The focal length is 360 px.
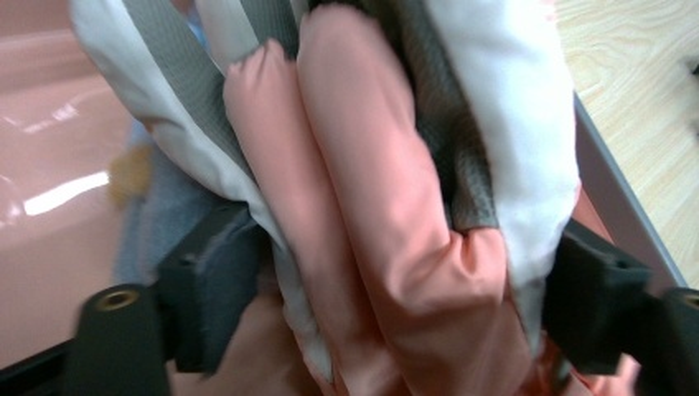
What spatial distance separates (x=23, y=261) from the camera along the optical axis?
12.3 cm

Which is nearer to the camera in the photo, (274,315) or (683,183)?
(274,315)

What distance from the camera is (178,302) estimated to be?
6.7cm

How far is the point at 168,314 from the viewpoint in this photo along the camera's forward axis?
0.219ft

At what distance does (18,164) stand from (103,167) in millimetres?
26

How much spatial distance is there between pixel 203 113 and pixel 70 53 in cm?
11.1

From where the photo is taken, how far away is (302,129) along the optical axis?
76 mm

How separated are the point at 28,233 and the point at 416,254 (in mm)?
138

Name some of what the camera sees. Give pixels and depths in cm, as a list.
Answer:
- folded garment [388, 215]: 6.7 cm

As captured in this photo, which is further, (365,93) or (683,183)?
(683,183)

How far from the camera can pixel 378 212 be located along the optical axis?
6.7 cm

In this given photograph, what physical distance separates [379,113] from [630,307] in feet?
0.19

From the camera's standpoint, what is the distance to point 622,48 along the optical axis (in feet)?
1.09

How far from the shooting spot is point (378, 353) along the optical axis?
0.09 meters

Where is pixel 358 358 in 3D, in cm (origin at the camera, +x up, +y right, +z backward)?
(-3.8, 0.2, -8.5)

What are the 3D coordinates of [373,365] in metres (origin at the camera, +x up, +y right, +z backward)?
(-0.040, 0.006, -0.085)

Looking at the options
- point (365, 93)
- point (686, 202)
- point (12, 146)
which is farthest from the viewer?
point (686, 202)

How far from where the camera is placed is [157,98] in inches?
2.96
